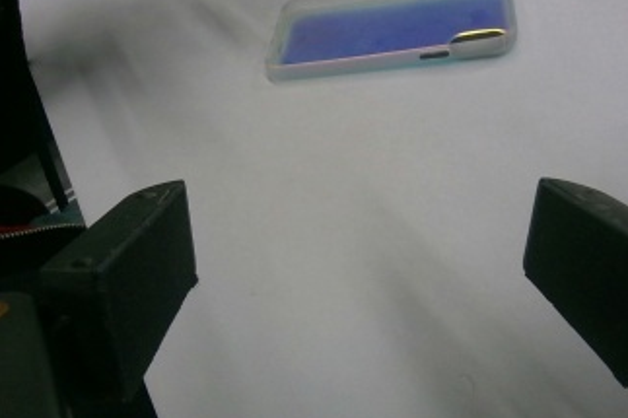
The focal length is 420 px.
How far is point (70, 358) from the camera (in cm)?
6.9
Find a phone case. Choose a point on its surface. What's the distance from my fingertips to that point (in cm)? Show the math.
Where the fingertips would meet: pixel (363, 236), depth ≈ 11.2 cm
Phone case: pixel (426, 22), depth ≈ 25.8 cm
Forward = object depth - fingertip depth = 25.8 - 11.2 = 14.6 cm
Right of the fingertips ≈ 5.1 cm
Down from the fingertips ≈ -12.2 cm
Straight-line distance = √(forward² + right² + down²) = √(14.6² + 5.1² + (-12.2)²) = 19.7 cm
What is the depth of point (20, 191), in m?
0.398
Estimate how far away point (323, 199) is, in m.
0.204
